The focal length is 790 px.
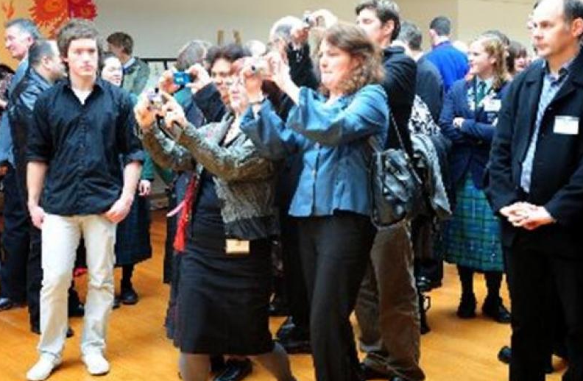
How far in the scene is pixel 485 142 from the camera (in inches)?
157

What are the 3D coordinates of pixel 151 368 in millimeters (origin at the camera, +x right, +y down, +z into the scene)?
(-638, 809, 3559)

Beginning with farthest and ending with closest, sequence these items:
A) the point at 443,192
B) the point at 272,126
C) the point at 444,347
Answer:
the point at 444,347 → the point at 443,192 → the point at 272,126

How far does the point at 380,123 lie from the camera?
2.42 metres

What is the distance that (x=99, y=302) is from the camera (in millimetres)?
3516

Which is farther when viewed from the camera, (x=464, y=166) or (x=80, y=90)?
(x=464, y=166)

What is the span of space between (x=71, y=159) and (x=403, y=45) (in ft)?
4.74

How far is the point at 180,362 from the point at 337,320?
2.09ft

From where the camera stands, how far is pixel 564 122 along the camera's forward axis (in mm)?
2605

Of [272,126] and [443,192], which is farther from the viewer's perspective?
[443,192]

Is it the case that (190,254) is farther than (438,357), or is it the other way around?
(438,357)

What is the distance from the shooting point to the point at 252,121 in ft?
8.06

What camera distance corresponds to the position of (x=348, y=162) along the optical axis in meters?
2.45

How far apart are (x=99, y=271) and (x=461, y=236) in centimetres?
191

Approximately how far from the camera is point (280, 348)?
9.44 ft

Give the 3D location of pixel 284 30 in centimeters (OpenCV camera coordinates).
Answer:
(-3, -64, 314)

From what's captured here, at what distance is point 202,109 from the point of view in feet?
9.99

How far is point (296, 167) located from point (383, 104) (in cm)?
38

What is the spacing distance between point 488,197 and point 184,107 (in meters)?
1.44

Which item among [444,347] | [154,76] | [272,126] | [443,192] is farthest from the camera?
[154,76]

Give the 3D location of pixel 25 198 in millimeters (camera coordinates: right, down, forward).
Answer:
(-1393, 44, 4093)

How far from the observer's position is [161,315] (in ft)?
14.4

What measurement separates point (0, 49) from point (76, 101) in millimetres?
6092
